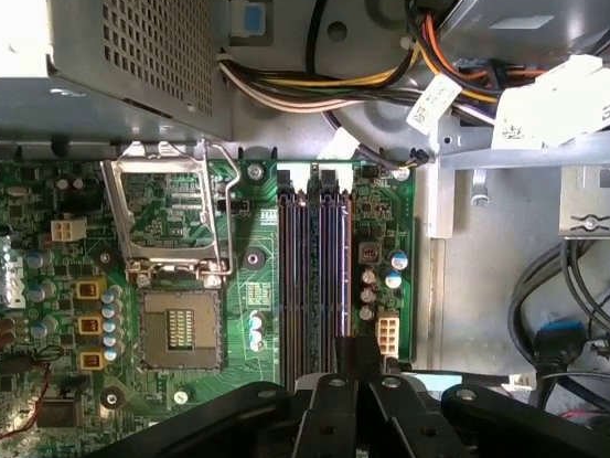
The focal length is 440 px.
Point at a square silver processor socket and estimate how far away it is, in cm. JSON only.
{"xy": [182, 330], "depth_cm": 22.3}
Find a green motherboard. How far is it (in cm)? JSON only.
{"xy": [33, 281], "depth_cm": 22.0}
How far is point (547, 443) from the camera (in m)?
0.088
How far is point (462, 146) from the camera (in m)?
0.218
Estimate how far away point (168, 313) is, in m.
0.221
